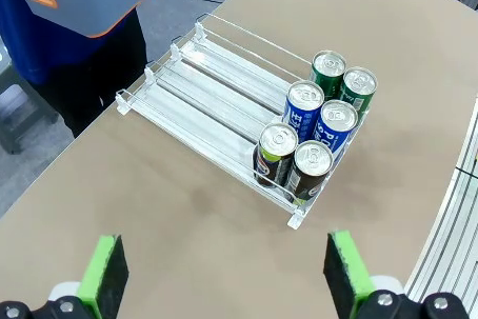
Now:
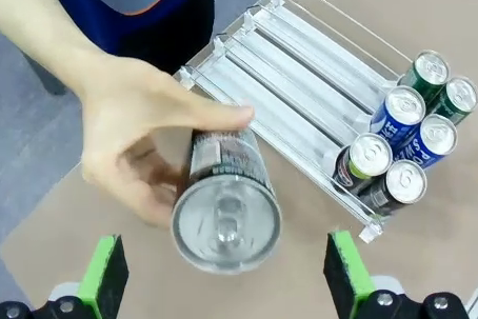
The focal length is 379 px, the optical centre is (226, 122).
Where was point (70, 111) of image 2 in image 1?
[27, 168]
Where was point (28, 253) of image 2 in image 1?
out of view
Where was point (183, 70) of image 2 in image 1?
[120, 97]
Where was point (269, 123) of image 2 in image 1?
[195, 135]
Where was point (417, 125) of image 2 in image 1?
[317, 110]
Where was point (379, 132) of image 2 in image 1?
[288, 124]
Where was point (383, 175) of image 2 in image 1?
[291, 155]
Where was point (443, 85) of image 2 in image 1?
[341, 76]
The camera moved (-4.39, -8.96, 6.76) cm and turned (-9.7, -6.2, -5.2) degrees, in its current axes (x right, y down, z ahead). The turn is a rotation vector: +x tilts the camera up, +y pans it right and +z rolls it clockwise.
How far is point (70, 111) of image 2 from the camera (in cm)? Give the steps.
In image 1: (27, 168)
Lens distortion: too large to triangulate
Depth ~ 162.7 cm
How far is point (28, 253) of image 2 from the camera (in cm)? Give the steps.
In image 1: out of view, so can't triangulate
Depth ~ 51.8 cm
